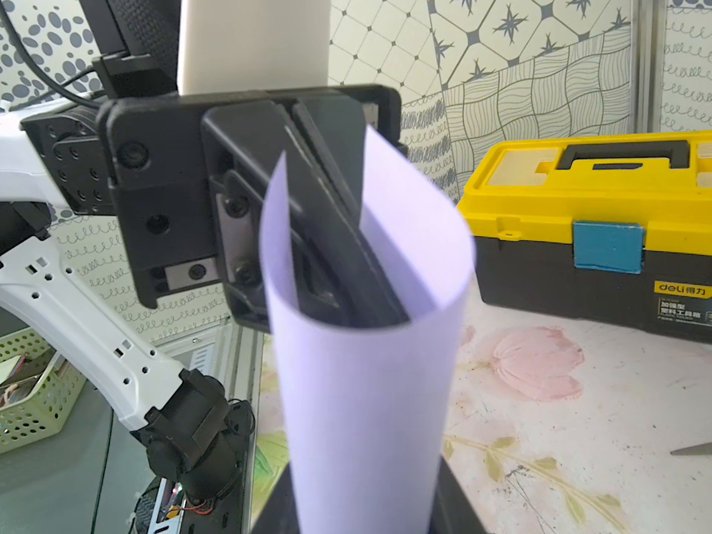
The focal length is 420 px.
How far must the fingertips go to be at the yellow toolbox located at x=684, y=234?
Around 0.446m to the yellow toolbox located at x=684, y=234.
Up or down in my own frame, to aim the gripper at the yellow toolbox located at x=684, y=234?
Move the gripper down.
